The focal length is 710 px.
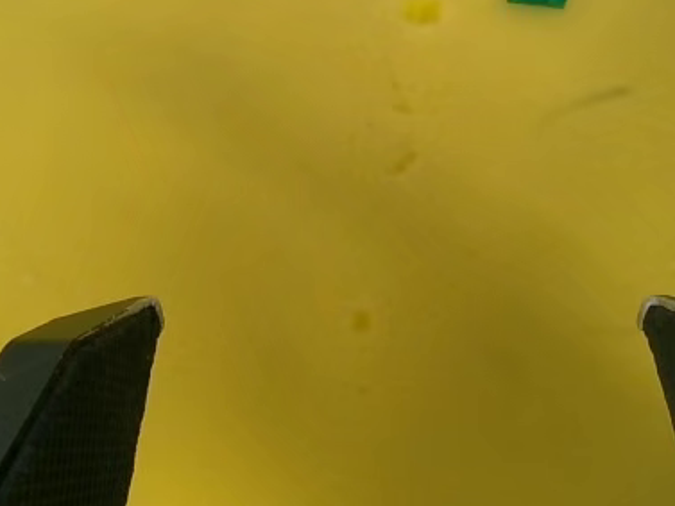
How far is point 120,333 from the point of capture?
87mm

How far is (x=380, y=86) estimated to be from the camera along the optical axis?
21.4cm

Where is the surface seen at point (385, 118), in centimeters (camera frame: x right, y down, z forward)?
(1.4, -4.0, 21.0)

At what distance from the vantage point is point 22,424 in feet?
0.206

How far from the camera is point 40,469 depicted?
0.064 m

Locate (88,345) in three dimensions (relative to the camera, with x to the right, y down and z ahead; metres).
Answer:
(-0.027, 0.010, 0.076)

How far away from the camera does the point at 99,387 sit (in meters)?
0.078

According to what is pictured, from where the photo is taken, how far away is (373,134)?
0.207 meters

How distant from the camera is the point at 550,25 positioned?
0.733 ft

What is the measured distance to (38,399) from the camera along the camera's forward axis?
0.066 meters

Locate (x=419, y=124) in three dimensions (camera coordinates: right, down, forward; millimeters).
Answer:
(24, -38, 209)

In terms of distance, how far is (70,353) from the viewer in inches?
2.85

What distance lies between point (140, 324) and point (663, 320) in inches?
2.89
